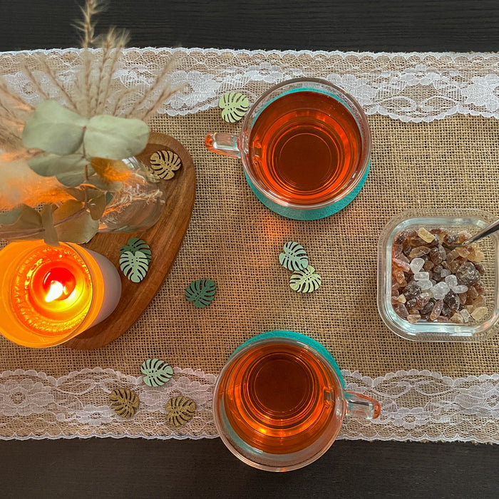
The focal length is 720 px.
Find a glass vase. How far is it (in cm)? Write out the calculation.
Location: (135, 201)
Endpoints: (116, 232), (152, 172)
Size in pixels = √((152 − 116)² + (232 − 172)²) = 70 px
Physical size ≈ 5.1 cm
Distance from the camera = focal length × physical size ÷ size in pixels = 720 × 5.1 ÷ 70 = 52.5 cm
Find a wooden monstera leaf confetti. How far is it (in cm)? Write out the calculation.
Location: (156, 372)
Endpoints: (140, 369), (172, 374)
Size in pixels = √((172 − 140)² + (374 − 369)²) = 32 px
Physical size ≈ 2.6 cm
Distance from the camera = focal length × physical size ÷ size in pixels = 720 × 2.6 ÷ 32 = 58.5 cm
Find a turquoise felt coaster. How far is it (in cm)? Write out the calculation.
Location: (310, 212)
Endpoints: (267, 207), (356, 196)
Size in pixels = √((356 − 267)² + (207 − 196)²) = 90 px
Physical size ≈ 7.1 cm
Distance from the camera = focal length × physical size ÷ size in pixels = 720 × 7.1 ÷ 90 = 56.8 cm
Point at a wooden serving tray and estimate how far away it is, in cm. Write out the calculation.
Location: (158, 245)
Endpoints: (103, 346), (186, 151)
Size in pixels = √((186 − 103)² + (346 − 151)²) = 212 px
Physical size ≈ 16.8 cm
Distance from the camera = focal length × physical size ÷ size in pixels = 720 × 16.8 ÷ 212 = 57.1 cm
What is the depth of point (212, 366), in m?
0.57
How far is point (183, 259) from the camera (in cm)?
57.6
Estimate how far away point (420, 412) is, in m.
0.57
